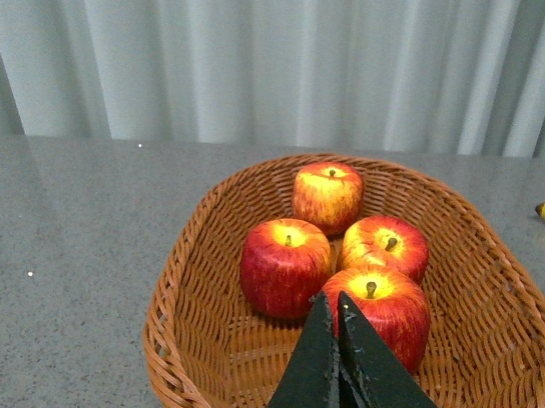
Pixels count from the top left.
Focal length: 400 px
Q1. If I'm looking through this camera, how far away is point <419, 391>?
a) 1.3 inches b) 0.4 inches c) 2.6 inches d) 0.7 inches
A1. c)

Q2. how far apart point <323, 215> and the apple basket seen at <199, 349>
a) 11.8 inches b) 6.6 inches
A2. b)

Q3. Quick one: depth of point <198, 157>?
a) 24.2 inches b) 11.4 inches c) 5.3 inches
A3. a)

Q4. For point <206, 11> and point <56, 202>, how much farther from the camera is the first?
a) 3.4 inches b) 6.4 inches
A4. a)

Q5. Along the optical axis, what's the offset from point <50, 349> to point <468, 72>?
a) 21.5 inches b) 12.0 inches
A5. b)

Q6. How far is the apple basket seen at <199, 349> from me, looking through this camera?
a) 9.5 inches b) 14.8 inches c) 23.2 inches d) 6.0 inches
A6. a)

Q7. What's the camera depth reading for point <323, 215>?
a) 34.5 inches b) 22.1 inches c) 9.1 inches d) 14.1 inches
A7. d)

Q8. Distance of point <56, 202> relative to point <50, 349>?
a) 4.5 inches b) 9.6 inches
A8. b)

